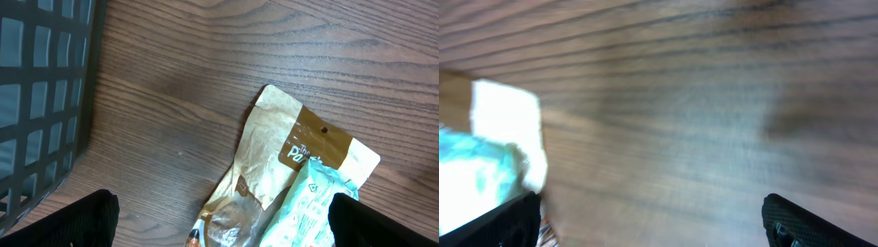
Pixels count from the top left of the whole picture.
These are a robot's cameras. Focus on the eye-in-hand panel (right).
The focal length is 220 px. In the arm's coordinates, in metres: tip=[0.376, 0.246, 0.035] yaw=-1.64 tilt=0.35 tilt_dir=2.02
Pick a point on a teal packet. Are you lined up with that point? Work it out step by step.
Teal packet: pixel (473, 172)
Going straight down, the gripper lands at: (677, 146)
Gap right in the picture ≈ -0.136 m
Gap up in the picture ≈ -0.032 m
Picture right, in the arm's axes = (cos(yaw), sin(yaw)) = (cos(-1.64), sin(-1.64)) = (-0.069, -0.998)
Picture up, in the arm's axes = (-sin(yaw), cos(yaw)) = (0.998, -0.069)
Move = gap right · picture right + gap up · picture up = -0.136 · (-0.069, -0.998) + (-0.032) · (0.998, -0.069) = (-0.023, 0.138) m
New position = tip + move = (0.376, 0.246) + (-0.023, 0.138) = (0.353, 0.384) m
Distance to move = √((-0.023)² + 0.138²) = 0.140 m
Lined up (within 0.02 m)? 0.140 ≥ 0.02, so no
